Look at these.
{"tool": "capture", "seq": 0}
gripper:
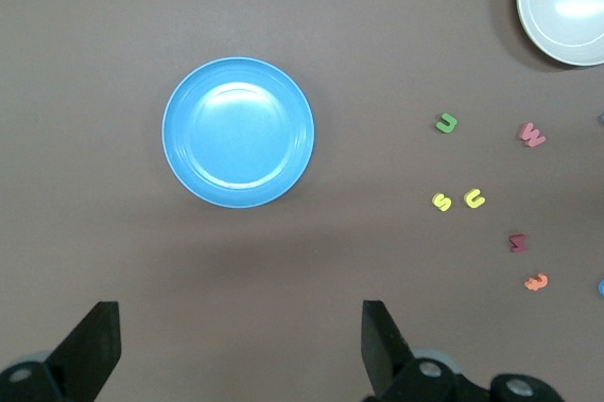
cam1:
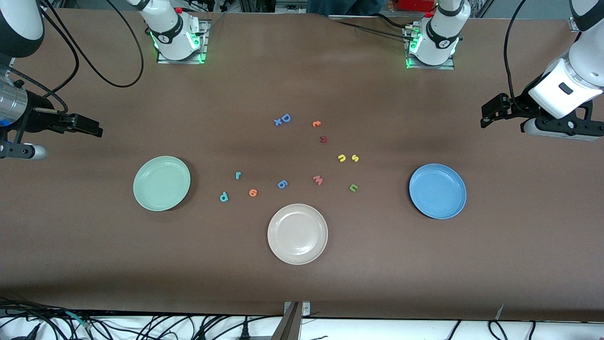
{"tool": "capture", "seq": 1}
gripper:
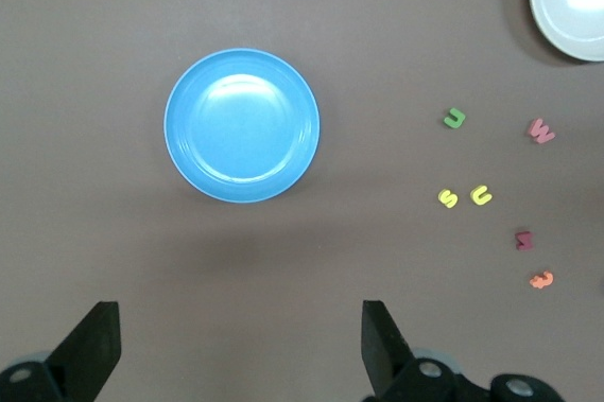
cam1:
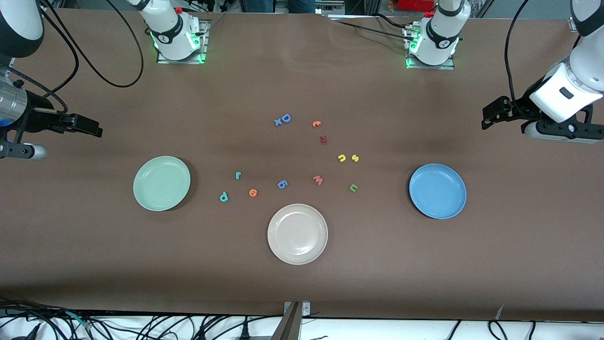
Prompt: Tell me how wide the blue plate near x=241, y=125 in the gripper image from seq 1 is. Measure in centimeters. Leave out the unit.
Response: 20

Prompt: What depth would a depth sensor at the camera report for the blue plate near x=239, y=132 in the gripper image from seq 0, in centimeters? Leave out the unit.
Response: 55

